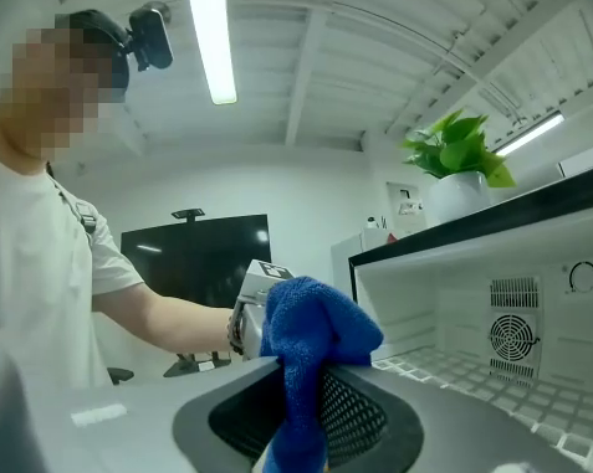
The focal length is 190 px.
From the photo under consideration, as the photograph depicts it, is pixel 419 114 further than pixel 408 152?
No

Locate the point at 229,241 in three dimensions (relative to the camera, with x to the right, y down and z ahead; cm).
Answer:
(-50.1, 3.0, 137.3)

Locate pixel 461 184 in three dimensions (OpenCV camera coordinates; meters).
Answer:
(0.229, -0.082, 0.210)

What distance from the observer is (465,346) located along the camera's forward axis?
0.846ft

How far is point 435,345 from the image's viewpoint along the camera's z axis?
1.053 feet

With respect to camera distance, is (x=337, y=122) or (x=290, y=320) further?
(x=337, y=122)

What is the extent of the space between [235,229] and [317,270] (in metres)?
0.898

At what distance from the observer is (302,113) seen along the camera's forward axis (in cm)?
196.0

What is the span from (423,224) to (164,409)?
8.206 feet

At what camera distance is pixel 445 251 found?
0.151 meters

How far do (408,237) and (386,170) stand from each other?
226.4cm

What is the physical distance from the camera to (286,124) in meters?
2.111

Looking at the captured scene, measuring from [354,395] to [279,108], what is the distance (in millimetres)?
2322

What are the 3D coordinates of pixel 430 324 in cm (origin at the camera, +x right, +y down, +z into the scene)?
(30.2, 19.0, 33.3)

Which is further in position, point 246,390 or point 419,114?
point 419,114

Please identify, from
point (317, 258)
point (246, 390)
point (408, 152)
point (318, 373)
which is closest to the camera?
point (246, 390)

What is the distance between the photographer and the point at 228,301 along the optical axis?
4.147 feet

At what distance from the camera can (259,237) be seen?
4.645 ft

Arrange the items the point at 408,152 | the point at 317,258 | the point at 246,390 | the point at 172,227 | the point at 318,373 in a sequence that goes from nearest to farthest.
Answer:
1. the point at 246,390
2. the point at 318,373
3. the point at 172,227
4. the point at 317,258
5. the point at 408,152

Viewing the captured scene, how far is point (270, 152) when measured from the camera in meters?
2.144

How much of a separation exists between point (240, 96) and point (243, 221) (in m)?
1.298

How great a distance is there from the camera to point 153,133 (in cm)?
179.1

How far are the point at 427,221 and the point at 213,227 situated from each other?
7.526 ft
